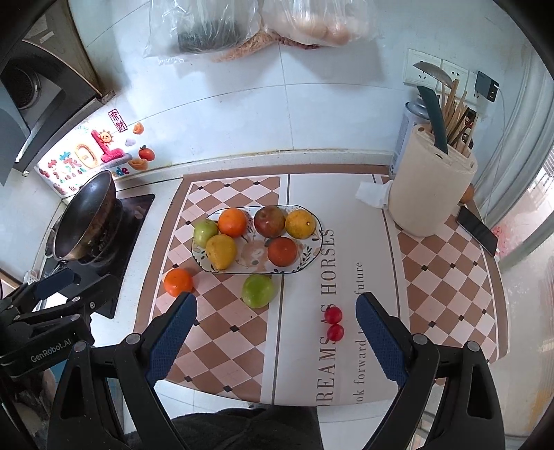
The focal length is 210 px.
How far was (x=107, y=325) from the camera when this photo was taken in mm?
392

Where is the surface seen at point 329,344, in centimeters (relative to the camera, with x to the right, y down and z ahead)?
(9.5, 19.1, 33.1)

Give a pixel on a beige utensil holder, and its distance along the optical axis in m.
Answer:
(431,194), 0.307 m

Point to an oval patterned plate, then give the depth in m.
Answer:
(313,254), 0.399 m

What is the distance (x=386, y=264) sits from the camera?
1.275 ft

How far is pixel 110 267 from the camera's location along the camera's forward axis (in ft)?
1.568

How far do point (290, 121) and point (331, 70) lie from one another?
0.163 meters

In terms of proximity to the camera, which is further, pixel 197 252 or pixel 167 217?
pixel 167 217

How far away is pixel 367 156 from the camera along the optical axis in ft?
1.681

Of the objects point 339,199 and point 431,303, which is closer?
point 431,303

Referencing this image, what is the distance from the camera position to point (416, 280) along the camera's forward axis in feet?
1.178

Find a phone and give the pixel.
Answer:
(477, 230)

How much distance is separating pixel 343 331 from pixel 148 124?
668 mm

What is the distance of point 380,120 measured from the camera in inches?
16.47

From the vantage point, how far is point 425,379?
0.046m

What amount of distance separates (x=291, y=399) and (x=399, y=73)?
2.201 feet

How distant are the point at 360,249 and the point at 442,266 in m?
0.203

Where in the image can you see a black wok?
(85, 218)

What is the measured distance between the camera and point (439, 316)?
0.311 metres

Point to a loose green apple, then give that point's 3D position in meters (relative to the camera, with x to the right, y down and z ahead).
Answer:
(258, 291), at (-0.029, 0.094, 0.353)

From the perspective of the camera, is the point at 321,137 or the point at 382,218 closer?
the point at 382,218

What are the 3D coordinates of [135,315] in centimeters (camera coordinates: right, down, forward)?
(-33.2, 19.0, 40.4)
